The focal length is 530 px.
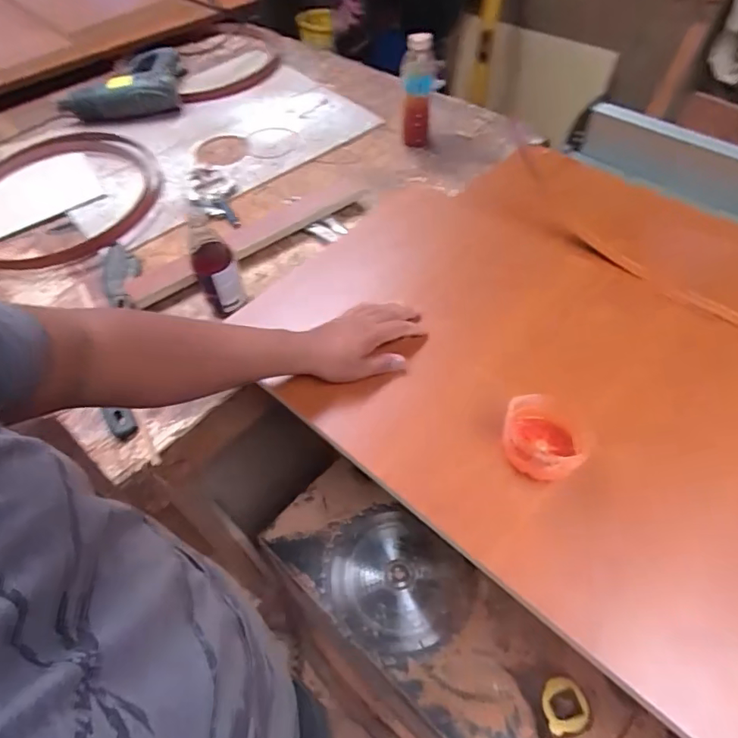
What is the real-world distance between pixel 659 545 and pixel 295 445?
100.7cm

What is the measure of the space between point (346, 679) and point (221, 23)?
1.605 m

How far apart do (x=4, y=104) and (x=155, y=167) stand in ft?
1.528

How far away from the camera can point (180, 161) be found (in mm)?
1010

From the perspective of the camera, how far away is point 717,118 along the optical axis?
5.023ft

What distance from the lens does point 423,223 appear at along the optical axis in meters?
0.793

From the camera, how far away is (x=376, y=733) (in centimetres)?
117.8

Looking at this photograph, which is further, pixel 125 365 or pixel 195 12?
pixel 195 12

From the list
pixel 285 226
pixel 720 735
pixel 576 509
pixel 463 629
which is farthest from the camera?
pixel 285 226

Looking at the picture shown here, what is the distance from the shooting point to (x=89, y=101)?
1086 millimetres

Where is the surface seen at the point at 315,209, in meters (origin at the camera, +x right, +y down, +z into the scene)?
(-0.092, -0.272, 0.901)

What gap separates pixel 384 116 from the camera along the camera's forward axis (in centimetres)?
110.7

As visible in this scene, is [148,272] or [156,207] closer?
[148,272]

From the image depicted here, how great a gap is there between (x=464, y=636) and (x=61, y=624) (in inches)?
27.20

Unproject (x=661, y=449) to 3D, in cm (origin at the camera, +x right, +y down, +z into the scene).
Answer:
(30.0, 8.3, 55.3)

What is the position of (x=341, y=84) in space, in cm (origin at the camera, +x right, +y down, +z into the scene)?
(-6.2, -62.4, 116.2)

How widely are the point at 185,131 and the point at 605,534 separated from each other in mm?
1090

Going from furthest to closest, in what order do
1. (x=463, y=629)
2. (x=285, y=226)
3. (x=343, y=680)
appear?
(x=343, y=680), (x=285, y=226), (x=463, y=629)

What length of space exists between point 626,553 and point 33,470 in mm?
501

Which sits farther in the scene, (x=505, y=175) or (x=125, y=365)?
(x=505, y=175)

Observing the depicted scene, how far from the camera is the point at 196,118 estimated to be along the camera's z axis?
1.122 m

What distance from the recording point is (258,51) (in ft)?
4.261

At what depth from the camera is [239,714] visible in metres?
0.317
